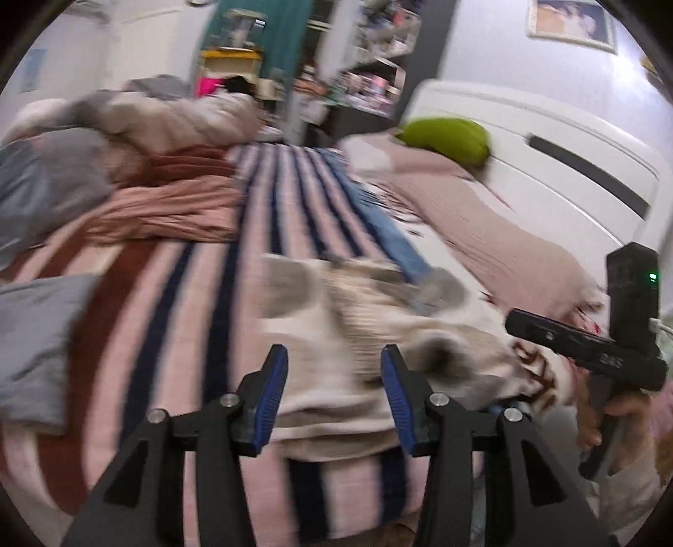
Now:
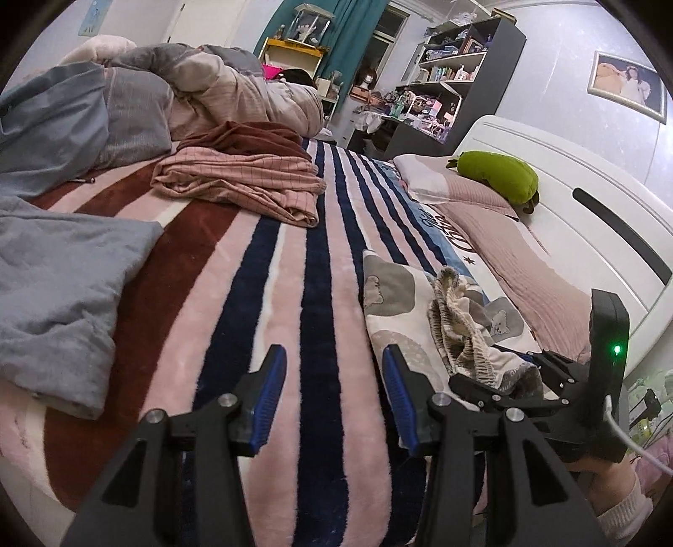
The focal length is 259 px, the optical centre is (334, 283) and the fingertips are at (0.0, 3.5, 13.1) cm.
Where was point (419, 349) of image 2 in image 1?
[304, 346]
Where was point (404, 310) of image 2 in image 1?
[296, 307]
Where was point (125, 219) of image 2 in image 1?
[69, 276]
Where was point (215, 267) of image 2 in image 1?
[134, 301]
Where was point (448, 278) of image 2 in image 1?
[343, 265]
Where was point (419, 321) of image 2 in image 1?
[314, 315]
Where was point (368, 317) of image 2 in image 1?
[260, 320]
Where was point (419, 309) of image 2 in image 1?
[315, 303]
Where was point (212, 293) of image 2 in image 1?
[133, 325]
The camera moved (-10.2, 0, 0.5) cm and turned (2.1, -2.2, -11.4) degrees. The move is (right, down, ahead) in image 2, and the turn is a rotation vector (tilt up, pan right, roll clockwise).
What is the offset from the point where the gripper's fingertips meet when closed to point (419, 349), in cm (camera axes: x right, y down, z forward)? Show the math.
In image 1: (304, 346)
Lens distortion: small
Corrected for the turn = (304, 346) rotated by (-2.1, 2.2, 11.4) degrees = (301, 350)
Parallax in x = 301 - 419 = -118 px
Pixels from centre = 301 - 334 = -33 px
Depth = (focal length · move right - pixels from centre · move ahead) / parallax = (259 · (-10.2) - (-33) · 0.5) / (-118) = (-2641.8 - (-16.5)) / (-118) = -2625.3 / (-118) = 22.2 cm
Right of the camera ≈ 7.8 cm
Down from the camera ≈ 6.0 cm
Offset = (right, down, depth) - fingertips = (7.8, 6.0, 22.2) - (0.0, 3.5, 13.1) = (7.8, 2.5, 9.1) cm
Would the fingertips close on that exact spot? no
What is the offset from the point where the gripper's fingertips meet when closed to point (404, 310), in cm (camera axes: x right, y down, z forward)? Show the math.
In image 1: (296, 307)
Lens distortion: small
Corrected for the turn = (296, 307) rotated by (-2.1, 2.2, 11.4) degrees = (301, 309)
Parallax in x = 301 - 404 = -103 px
Pixels from centre = 301 - 334 = -33 px
Depth = (focal length · move right - pixels from centre · move ahead) / parallax = (259 · (-10.2) - (-33) · 0.5) / (-103) = (-2641.8 - (-16.5)) / (-103) = -2625.3 / (-103) = 25.5 cm
Right of the camera = (x - centre x) · depth / focal length = (404 - 334) · 25.5 / 259 = 6.9 cm
Down from the camera = (y - centre y) · depth / focal length = (310 - 283) · 25.5 / 259 = 2.7 cm
Offset = (right, down, depth) - fingertips = (6.9, 2.7, 25.5) - (0.0, 3.5, 13.1) = (6.9, -0.8, 12.4) cm
Would the fingertips close on that exact spot? no
